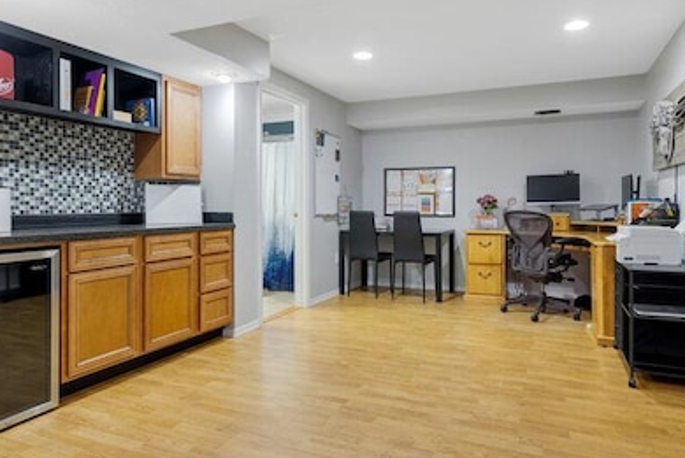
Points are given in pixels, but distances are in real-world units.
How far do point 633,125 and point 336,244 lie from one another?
140 inches

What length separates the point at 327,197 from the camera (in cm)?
508

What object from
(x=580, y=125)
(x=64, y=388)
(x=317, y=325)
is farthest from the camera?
(x=580, y=125)

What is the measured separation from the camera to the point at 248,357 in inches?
126

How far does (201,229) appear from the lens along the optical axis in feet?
10.9

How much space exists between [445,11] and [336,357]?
7.95 feet

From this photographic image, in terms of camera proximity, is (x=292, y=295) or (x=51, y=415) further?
(x=292, y=295)

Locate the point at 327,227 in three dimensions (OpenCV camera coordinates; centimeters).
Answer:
(-14, -3, 511)

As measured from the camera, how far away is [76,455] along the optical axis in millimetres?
2002

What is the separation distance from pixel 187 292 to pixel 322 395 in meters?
1.30

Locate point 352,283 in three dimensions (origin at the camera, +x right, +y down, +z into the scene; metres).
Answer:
(0.15, 0.67, 5.69)

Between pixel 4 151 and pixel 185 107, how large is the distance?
1232 mm

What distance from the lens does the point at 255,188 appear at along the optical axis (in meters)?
3.76

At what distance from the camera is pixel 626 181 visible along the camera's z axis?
423 cm

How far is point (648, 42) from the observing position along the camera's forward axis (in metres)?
3.28

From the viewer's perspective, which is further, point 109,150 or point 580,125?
point 580,125

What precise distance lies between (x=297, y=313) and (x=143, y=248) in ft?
6.21

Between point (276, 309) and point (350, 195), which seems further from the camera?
point (350, 195)

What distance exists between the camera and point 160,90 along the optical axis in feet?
11.0

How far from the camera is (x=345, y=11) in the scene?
2860 millimetres

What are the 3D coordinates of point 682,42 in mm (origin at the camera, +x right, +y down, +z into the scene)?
(2354, -1289, 2903)

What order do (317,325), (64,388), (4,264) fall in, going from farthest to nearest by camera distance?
(317,325), (64,388), (4,264)

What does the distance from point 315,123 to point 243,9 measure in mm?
2498
